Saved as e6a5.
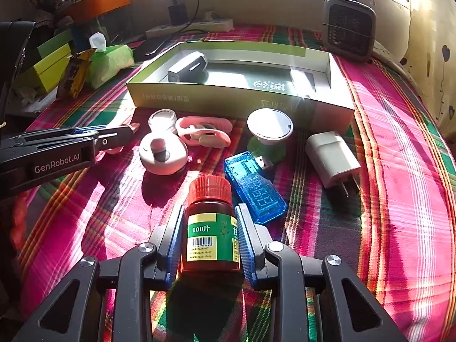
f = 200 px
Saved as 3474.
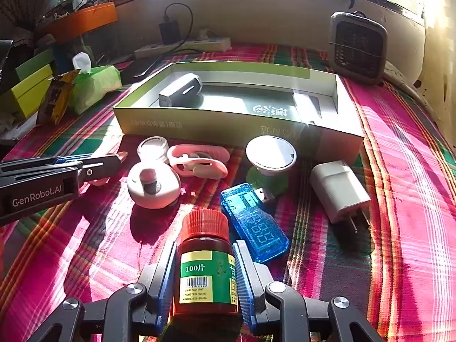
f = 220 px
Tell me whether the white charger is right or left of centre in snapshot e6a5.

right

